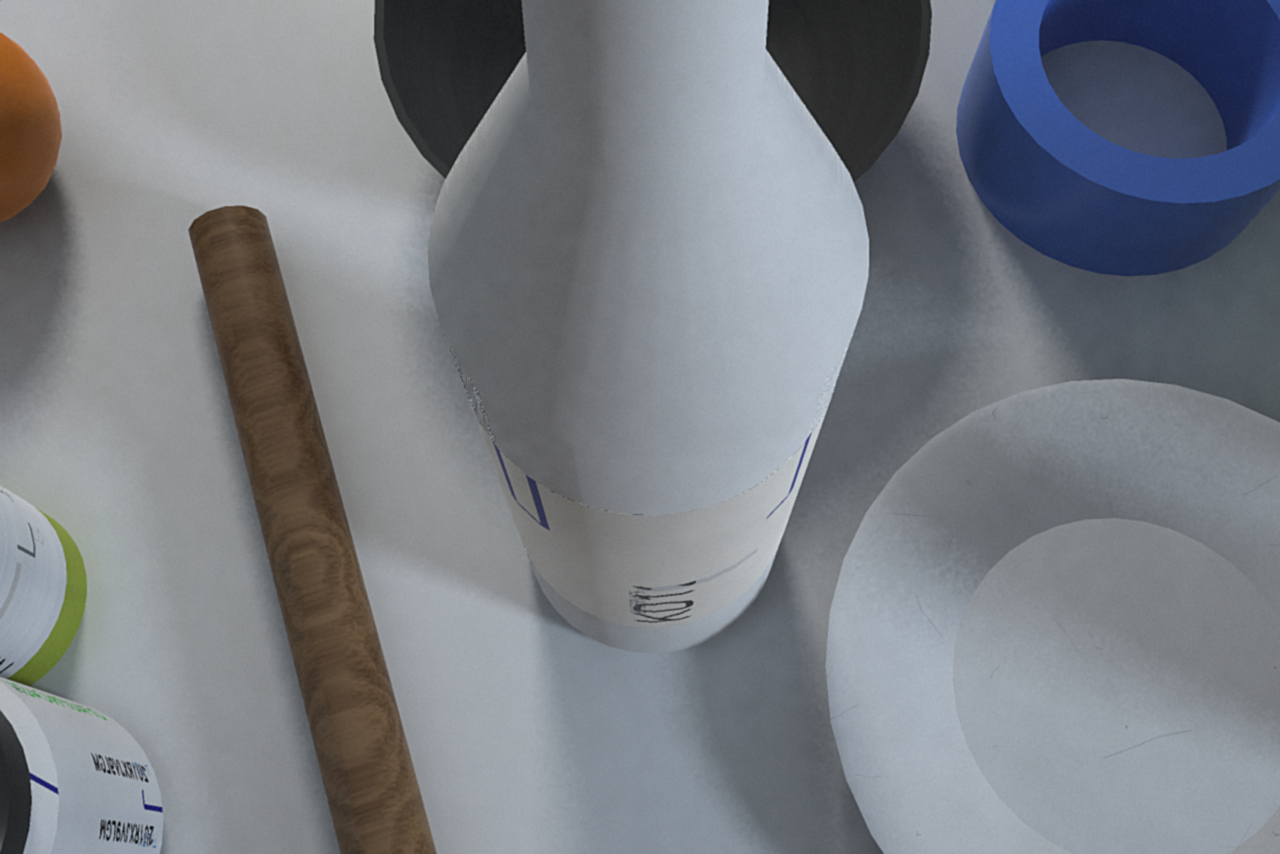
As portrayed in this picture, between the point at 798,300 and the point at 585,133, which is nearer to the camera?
the point at 585,133

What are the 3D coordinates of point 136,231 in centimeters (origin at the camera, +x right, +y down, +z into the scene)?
(-16.7, -6.5, 43.9)

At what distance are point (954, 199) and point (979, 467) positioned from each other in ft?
0.327

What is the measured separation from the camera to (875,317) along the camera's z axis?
425mm

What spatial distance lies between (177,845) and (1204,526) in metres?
0.313

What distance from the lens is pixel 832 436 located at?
0.412 m

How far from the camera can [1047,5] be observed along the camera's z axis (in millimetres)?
415

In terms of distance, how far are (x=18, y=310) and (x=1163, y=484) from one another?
1.197 ft

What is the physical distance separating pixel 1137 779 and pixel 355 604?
0.743 feet

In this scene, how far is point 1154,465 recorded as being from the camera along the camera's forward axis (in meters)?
0.396

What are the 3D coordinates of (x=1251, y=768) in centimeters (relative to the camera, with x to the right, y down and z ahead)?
(17.3, 9.6, 37.3)

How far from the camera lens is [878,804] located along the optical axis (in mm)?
356

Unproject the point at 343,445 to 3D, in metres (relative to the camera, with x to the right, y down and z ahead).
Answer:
(-0.093, 0.006, 0.413)

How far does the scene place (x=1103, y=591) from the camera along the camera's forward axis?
1.281 ft

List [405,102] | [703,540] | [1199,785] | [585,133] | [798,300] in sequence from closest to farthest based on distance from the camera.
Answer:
[585,133] < [798,300] < [703,540] < [1199,785] < [405,102]

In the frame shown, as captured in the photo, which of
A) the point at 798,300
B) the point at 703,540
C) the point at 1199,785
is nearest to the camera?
the point at 798,300

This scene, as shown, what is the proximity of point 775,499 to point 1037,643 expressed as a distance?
5.86 inches

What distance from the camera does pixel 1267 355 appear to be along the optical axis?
16.51 inches

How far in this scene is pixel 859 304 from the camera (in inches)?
8.72

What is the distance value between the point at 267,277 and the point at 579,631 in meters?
0.146

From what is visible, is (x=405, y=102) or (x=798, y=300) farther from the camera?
(x=405, y=102)

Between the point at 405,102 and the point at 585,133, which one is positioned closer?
the point at 585,133

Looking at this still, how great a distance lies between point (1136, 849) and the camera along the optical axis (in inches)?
14.41
